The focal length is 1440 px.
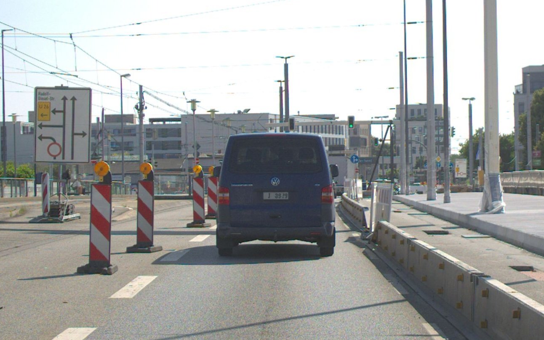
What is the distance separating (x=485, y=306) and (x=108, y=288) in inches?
241

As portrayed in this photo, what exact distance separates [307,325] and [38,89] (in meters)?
25.9

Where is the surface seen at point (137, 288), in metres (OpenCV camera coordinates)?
(-1.58, 1.38, 16.98)

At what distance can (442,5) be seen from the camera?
58999mm

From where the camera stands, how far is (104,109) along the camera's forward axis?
37.8 m

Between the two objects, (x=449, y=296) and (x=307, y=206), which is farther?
(x=307, y=206)

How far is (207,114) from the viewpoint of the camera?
68.4m

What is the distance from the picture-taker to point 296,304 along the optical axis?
15.1 metres

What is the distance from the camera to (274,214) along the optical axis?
2169cm

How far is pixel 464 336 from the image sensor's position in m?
12.4

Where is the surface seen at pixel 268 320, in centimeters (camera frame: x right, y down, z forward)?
(-4, 141, 1361)

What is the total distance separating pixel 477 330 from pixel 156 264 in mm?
9070

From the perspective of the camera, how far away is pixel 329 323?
1324 centimetres

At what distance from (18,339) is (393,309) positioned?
4.31 metres

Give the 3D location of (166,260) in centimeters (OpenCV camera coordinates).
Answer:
(-160, 136, 2188)

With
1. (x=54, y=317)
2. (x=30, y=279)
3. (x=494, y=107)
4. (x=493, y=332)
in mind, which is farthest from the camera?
(x=494, y=107)

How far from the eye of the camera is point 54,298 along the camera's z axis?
622 inches

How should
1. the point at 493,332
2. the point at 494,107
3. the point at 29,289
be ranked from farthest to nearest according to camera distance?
the point at 494,107
the point at 29,289
the point at 493,332

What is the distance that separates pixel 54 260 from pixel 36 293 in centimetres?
555

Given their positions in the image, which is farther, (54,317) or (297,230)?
(297,230)

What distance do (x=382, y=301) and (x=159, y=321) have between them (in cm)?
299

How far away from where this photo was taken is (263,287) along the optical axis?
17145 millimetres

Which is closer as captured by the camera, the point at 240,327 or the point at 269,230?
the point at 240,327
